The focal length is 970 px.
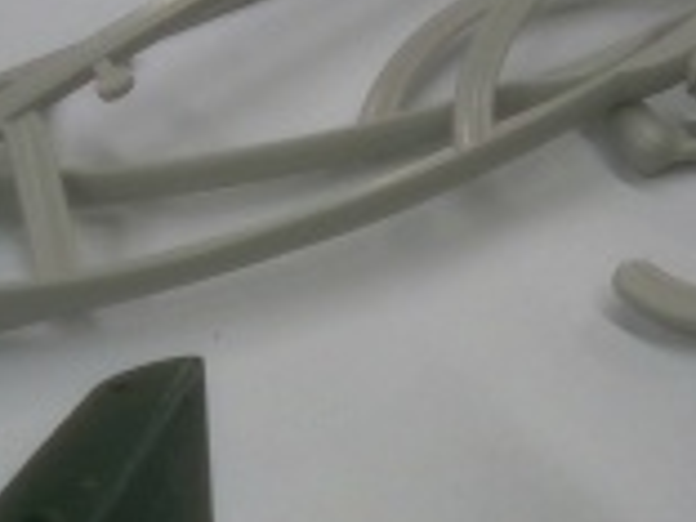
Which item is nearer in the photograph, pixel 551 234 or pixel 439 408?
pixel 439 408

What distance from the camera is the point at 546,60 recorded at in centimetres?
27.5

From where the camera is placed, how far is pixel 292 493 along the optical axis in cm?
20.3

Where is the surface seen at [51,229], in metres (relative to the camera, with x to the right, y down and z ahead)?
(-0.074, -0.007, 0.252)

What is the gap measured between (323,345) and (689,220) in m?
0.092

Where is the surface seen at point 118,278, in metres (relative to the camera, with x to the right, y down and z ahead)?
(-0.055, 0.005, 0.237)

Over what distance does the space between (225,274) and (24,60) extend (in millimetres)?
119

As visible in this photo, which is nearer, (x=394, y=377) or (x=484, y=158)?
(x=394, y=377)

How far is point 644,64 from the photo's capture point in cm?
24.7

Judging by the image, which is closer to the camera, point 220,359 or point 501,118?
point 220,359

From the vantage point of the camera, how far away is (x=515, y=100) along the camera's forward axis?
0.259 meters

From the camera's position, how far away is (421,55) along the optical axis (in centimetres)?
27.5

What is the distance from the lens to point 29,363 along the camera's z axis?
23.7 centimetres

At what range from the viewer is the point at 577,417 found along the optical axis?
0.202 meters

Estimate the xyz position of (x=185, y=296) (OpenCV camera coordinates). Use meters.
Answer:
(-0.040, 0.009, 0.243)

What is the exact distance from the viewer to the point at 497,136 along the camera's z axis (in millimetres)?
245

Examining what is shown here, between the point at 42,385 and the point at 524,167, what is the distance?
0.131 meters

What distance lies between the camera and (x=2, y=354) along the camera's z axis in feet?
0.790

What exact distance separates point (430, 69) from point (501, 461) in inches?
4.85

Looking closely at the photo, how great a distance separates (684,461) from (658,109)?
0.100 meters

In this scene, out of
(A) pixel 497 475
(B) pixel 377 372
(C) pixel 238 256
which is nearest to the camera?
(A) pixel 497 475

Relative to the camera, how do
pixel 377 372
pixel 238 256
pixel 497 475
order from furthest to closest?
pixel 238 256, pixel 377 372, pixel 497 475
